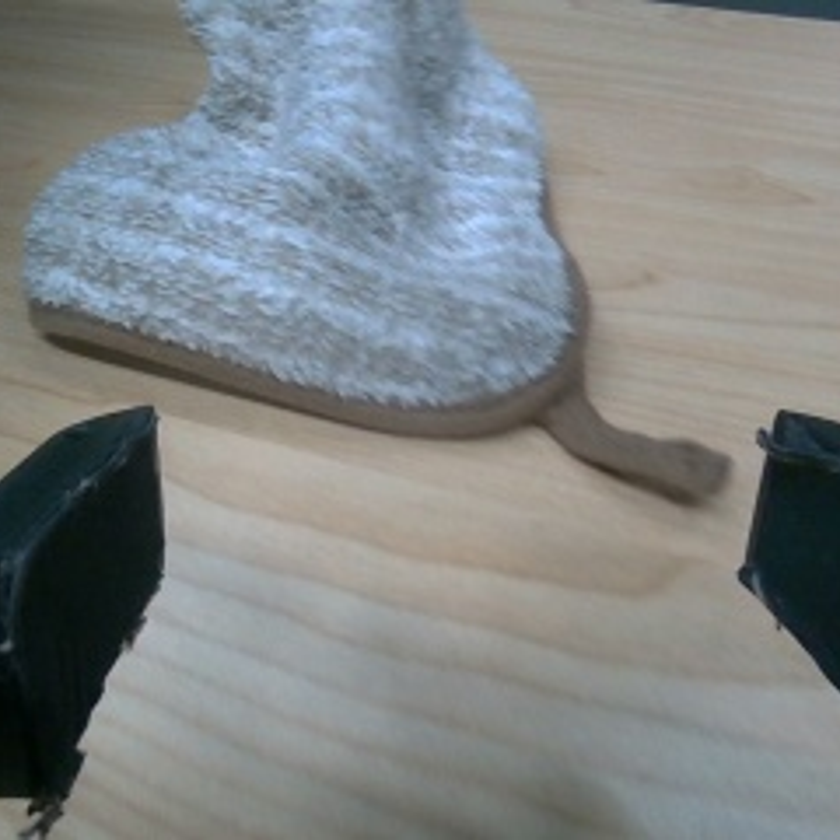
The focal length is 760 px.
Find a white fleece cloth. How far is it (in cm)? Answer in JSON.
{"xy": [302, 236], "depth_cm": 16.7}
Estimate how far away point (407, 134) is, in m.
0.197
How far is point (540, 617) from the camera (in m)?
0.144
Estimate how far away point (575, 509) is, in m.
0.162
